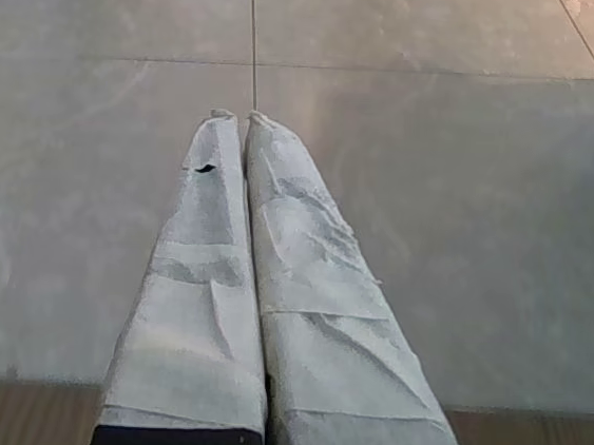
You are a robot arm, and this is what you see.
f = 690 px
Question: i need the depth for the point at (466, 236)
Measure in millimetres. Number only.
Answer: 1041

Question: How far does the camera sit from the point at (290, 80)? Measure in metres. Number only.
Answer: 1.220

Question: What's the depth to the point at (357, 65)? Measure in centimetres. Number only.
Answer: 127.5

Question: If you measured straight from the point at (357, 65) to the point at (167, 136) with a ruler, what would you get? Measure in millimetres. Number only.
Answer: 396

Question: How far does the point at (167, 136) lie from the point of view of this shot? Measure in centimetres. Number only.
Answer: 108.8

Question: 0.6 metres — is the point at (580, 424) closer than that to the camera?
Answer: no

